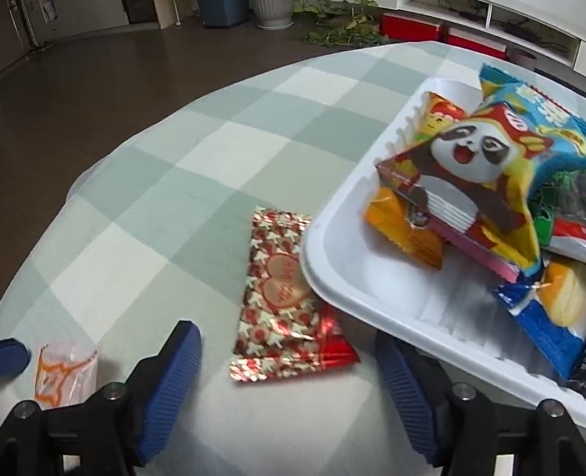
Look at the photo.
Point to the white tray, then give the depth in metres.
[339, 256], 0.13 m
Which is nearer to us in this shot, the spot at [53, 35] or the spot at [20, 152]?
The spot at [20, 152], by the look of it.
